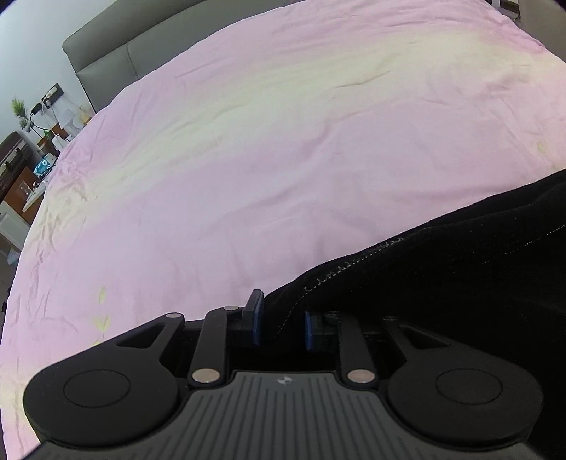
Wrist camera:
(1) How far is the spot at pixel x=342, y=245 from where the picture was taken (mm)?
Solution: Around 220mm.
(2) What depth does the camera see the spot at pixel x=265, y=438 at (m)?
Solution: Close to 0.042m.
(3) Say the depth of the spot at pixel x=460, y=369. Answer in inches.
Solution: Maybe 2.1in.
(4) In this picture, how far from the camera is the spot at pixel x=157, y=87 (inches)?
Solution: 21.2in or so.
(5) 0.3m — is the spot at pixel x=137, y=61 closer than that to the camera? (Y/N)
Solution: N
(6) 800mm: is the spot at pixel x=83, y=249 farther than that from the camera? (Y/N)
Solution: N
